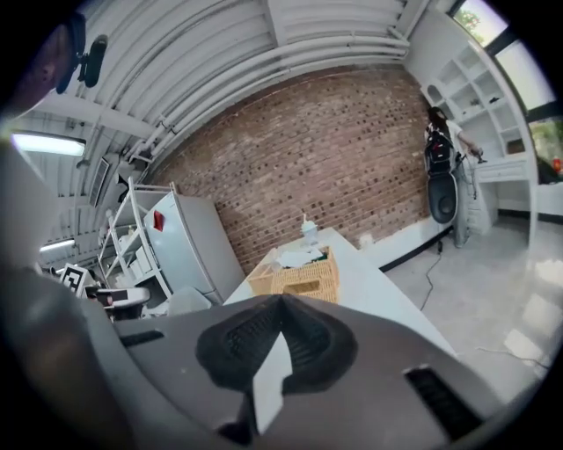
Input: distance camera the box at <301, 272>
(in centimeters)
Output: Approximately 35.2 centimeters.
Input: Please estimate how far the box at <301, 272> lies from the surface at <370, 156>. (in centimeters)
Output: Straight line: 147.0 centimeters.
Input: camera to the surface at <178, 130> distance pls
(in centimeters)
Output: Roughly 116.7 centimeters.
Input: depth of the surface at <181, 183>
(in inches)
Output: The camera is 58.9 inches from the surface at <181, 183>.
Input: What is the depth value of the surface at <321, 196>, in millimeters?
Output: Around 1285 millimeters.
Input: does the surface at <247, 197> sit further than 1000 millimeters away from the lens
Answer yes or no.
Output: yes
